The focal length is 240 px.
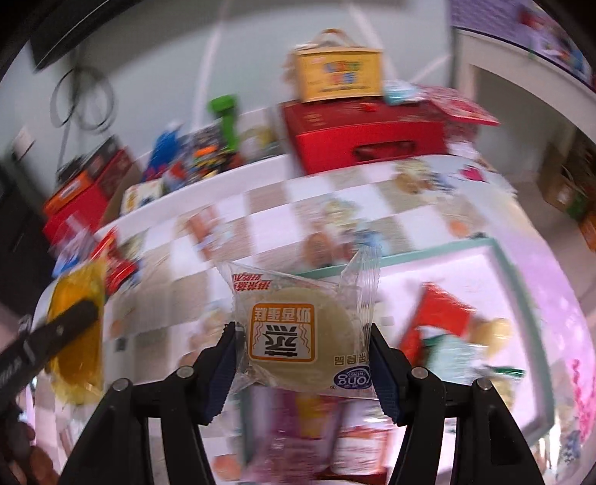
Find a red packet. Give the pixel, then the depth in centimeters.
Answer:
[437,320], 18.3 centimeters

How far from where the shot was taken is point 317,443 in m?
0.144

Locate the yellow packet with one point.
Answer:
[78, 297]

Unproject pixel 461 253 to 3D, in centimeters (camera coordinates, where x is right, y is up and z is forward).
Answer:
(18.4, -0.8, 21.9)

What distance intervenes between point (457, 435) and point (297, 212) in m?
0.295

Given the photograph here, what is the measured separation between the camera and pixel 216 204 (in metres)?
0.352

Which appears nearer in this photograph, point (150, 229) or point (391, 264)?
point (391, 264)

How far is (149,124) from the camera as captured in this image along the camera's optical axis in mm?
500

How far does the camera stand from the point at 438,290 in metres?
0.208

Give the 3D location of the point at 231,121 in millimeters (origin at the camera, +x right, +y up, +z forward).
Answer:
(-170, 315, 533)

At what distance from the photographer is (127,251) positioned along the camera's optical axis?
1.060ft

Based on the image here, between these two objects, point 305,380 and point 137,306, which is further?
point 137,306

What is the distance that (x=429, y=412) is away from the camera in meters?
0.048

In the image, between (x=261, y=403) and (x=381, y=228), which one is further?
(x=381, y=228)

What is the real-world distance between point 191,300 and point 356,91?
1.831ft

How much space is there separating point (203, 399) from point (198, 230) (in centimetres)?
29.4

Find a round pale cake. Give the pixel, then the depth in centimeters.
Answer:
[295,312], 9.2 centimeters

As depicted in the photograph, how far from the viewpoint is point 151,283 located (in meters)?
0.284

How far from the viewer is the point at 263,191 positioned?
0.352 metres

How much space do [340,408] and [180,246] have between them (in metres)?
0.291
